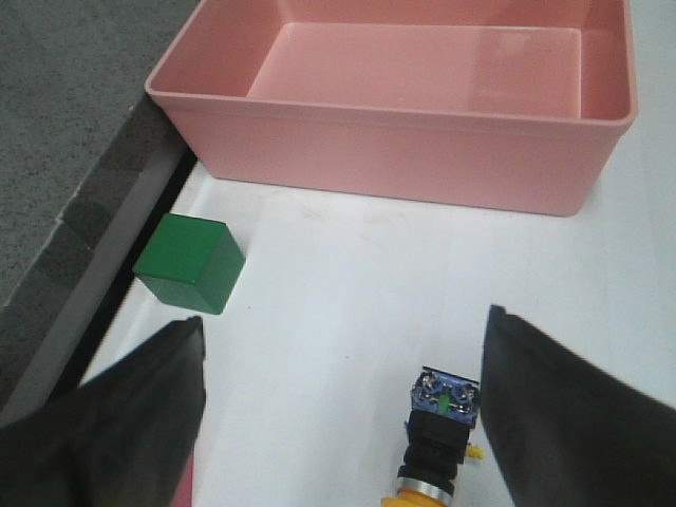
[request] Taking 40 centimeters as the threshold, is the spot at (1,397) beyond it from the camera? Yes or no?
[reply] no
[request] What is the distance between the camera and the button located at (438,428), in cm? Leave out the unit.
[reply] 27.0
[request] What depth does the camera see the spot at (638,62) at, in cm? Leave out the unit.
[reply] 45.1
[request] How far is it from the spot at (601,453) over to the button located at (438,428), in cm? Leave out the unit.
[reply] 21.6
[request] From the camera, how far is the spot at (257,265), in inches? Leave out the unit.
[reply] 14.9
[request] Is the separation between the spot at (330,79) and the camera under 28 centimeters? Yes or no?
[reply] no
